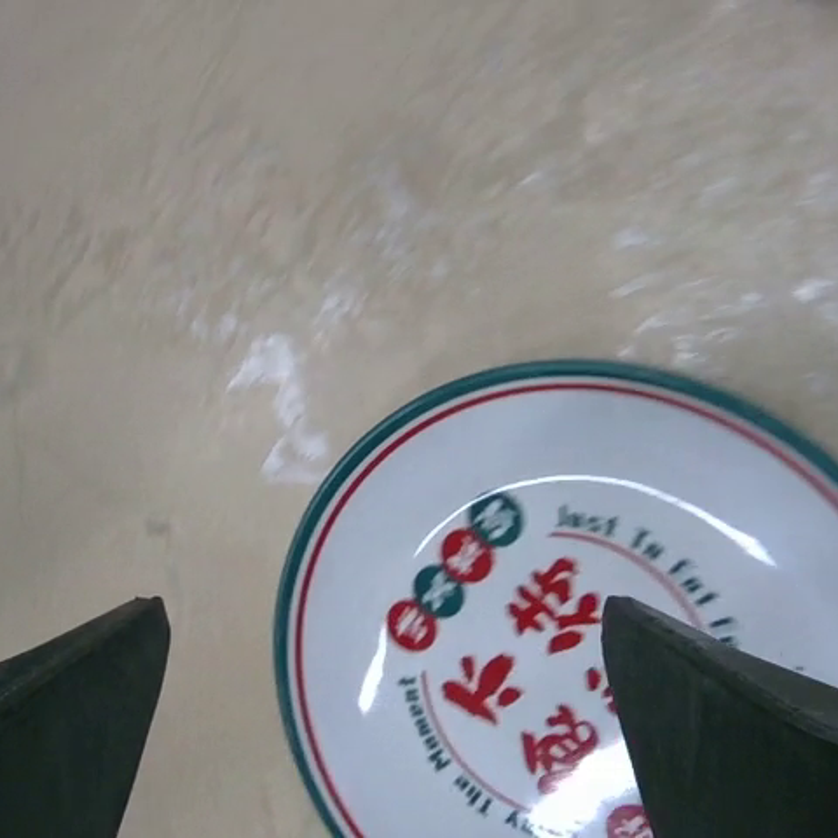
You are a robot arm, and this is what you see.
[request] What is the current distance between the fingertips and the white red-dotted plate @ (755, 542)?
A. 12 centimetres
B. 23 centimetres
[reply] A. 12 centimetres
